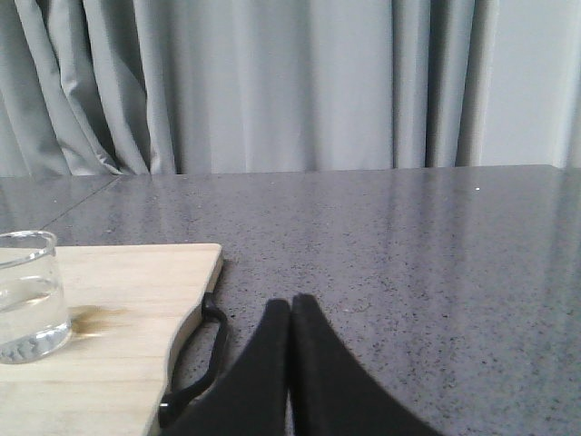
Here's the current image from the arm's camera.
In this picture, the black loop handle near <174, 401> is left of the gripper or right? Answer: Left.
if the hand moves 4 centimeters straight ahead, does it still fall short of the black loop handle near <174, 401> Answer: Yes
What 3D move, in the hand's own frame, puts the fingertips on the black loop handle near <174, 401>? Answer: Left: 5.9 centimeters, then down: 9.9 centimeters, then forward: 7.9 centimeters.
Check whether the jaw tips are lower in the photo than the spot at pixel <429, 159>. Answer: Yes.
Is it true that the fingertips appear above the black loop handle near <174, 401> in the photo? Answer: Yes.
